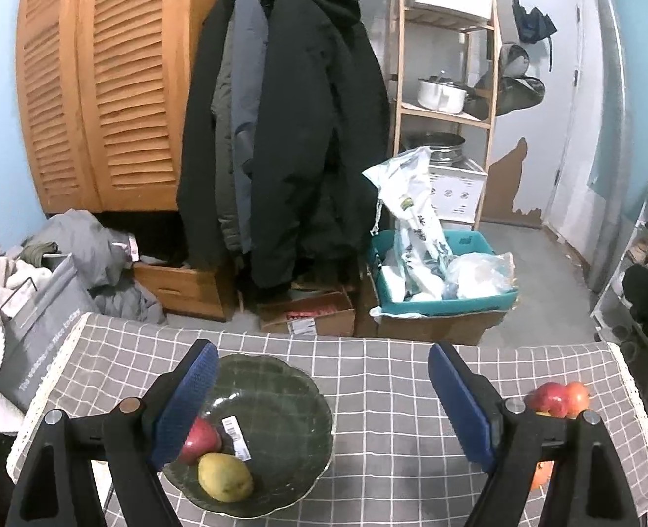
Need to know if pixel (264, 400) is further from the camera than pixel (117, 435).
A) No B) Yes
B) Yes
Checking: how far is pixel (542, 321) from my camera right now?
A) 628 millimeters B) 1022 millimeters C) 386 millimeters
B) 1022 millimeters
how far behind pixel (237, 20), depth-wise, is pixel (568, 311)?
A) 1302 millimeters B) 597 millimeters
B) 597 millimeters
Pixel (400, 318) — depth?
A) 401 millimeters B) 160 millimeters C) 253 millimeters D) 635 millimeters
D) 635 millimeters
How far does pixel (292, 423) lie from the point of view of this shot?
A) 189 millimeters B) 93 millimeters C) 385 millimeters
C) 385 millimeters
How far is it from pixel (542, 321) over to pixel (117, 435)?
A) 654 millimeters B) 1396 millimeters
B) 1396 millimeters
Distance of pixel (237, 20) relative to pixel (292, 423)?
A) 760 millimeters B) 1254 millimeters C) 460 millimeters
A) 760 millimeters
how far is pixel (264, 400) from pixel (400, 318) in real life
A) 350 millimeters B) 697 millimeters
A) 350 millimeters
